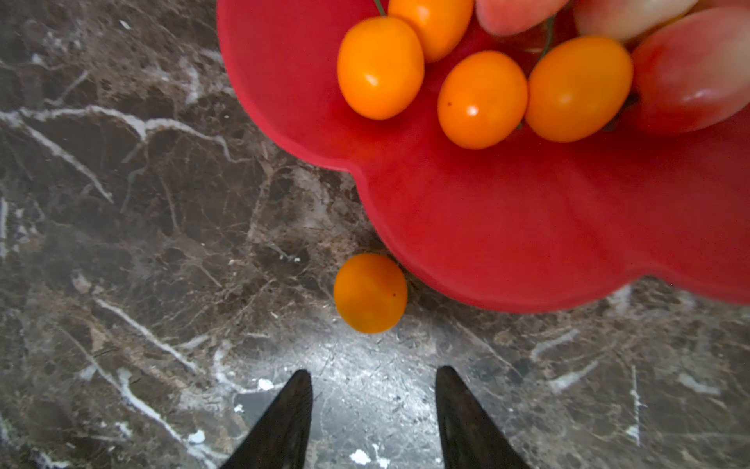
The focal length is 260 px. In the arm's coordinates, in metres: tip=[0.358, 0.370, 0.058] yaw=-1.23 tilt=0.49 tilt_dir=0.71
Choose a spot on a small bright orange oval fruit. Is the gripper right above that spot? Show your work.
Small bright orange oval fruit: pixel (371, 282)
Spot straight below the gripper: (390, 337)
Gap right in the picture ≈ -0.005 m
Gap up in the picture ≈ 0.031 m
Picture right, in the arm's axes = (cos(yaw), sin(yaw)) = (cos(-1.23), sin(-1.23)) = (0.334, -0.942)
Picture up, in the arm's axes = (-sin(yaw), cos(yaw)) = (0.942, 0.334)
Move = gap right · picture right + gap up · picture up = -0.005 · (0.334, -0.942) + 0.031 · (0.942, 0.334) = (0.028, 0.015) m
New position = tip + move = (0.358, 0.370) + (0.028, 0.015) = (0.386, 0.385) m
Distance to move = √(0.028² + 0.015²) = 0.032 m
Lined up (within 0.02 m)? 0.032 ≥ 0.02, so no
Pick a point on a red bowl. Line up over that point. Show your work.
Red bowl: pixel (524, 225)
Spot straight below the gripper: (390, 337)
Gap right in the picture ≈ 0.050 m
Gap up in the picture ≈ 0.053 m
Picture right, in the arm's axes = (cos(yaw), sin(yaw)) = (cos(-1.23), sin(-1.23)) = (0.334, -0.942)
Picture up, in the arm's axes = (-sin(yaw), cos(yaw)) = (0.942, 0.334)
Move = gap right · picture right + gap up · picture up = 0.050 · (0.334, -0.942) + 0.053 · (0.942, 0.334) = (0.067, -0.029) m
New position = tip + move = (0.358, 0.370) + (0.067, -0.029) = (0.425, 0.341) m
Distance to move = √(0.067² + (-0.029)²) = 0.073 m
Lined up before the move (within 0.02 m)? 0.073 ≥ 0.02, so no
